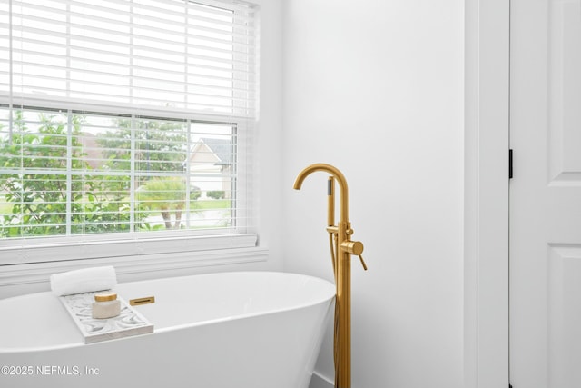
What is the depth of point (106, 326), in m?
1.423
